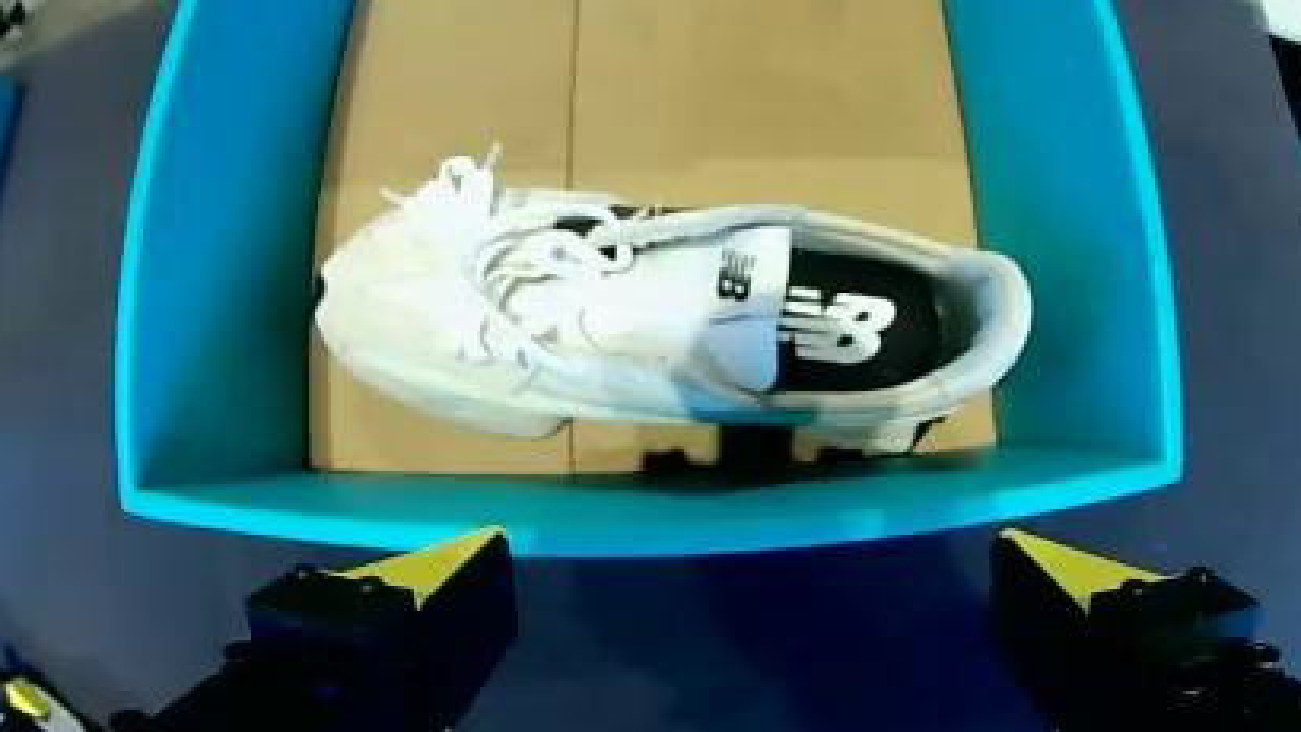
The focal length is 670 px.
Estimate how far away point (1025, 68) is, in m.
0.277
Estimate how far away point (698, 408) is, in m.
0.213
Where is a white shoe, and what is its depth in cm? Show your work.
Position in the image: (650, 329)
Edges: (653, 425), (690, 209)
Span in the image = sqrt((690 - 653)^2 + (425 - 209)^2) = 219 px
Actual span ≈ 7.4 cm
Distance = focal length * actual span / span in the image = 670 * 7.4 / 219 = 22.6 cm
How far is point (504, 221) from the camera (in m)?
0.228
